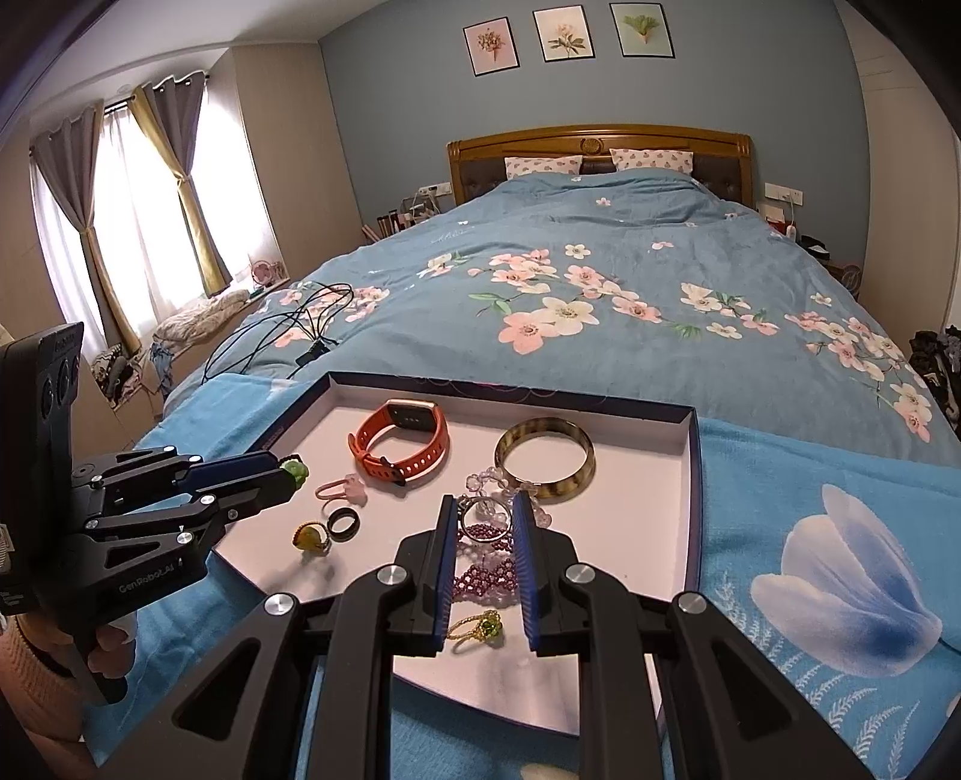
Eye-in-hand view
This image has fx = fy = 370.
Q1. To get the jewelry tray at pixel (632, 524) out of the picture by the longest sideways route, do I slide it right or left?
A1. left

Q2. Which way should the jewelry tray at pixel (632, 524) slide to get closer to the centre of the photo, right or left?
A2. left

